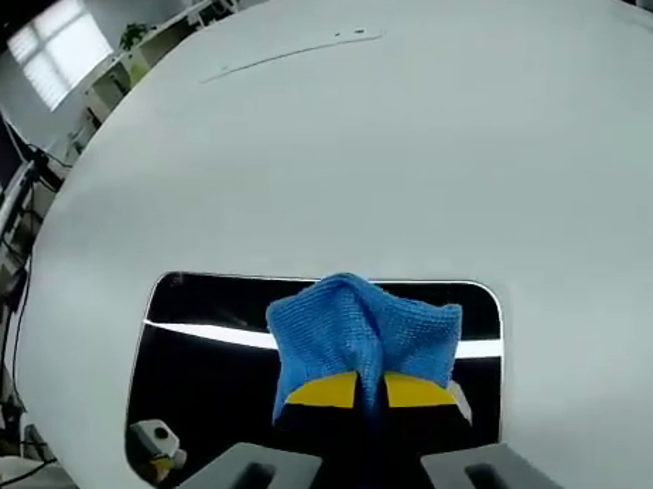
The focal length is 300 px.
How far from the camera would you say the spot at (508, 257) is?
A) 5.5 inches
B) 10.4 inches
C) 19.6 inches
A
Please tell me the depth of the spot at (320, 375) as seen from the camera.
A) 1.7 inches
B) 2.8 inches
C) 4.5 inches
C
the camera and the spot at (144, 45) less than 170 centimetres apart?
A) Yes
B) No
B
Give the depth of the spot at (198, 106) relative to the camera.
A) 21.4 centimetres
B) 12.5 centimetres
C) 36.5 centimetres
C
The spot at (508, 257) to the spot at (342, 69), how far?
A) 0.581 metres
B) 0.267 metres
B
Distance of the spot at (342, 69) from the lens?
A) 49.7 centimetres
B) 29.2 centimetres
B
